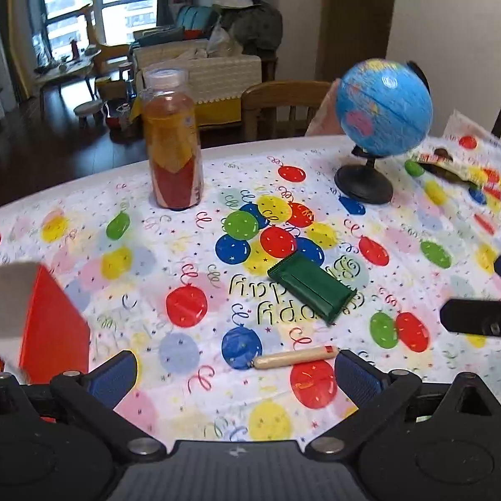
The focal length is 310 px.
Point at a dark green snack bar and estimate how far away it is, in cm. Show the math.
Pixel: (310, 289)
Edges: (279, 261), (343, 309)
Apparent span = sqrt((343 - 279)^2 + (309 - 261)^2) = 80 px
Actual span ≈ 8.7 cm
Depth = focal length * actual span / apparent span = 310 * 8.7 / 80 = 33.7 cm
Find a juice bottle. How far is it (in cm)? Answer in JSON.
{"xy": [172, 142], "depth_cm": 33.2}
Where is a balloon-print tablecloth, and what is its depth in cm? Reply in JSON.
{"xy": [155, 259], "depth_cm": 35.6}
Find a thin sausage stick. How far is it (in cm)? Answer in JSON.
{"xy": [296, 356], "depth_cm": 27.5}
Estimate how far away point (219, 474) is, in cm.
4.9
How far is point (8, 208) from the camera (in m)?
0.43
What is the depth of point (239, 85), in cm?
161.0
